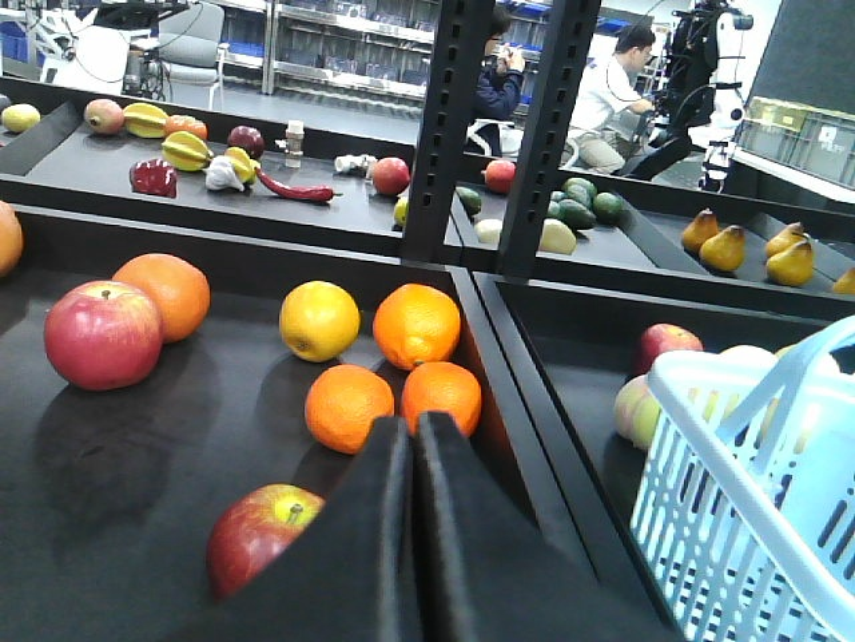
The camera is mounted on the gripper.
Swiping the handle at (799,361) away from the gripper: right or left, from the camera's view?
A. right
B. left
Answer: A
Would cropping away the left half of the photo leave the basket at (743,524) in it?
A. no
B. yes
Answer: B
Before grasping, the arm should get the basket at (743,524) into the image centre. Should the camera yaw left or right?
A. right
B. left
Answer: A
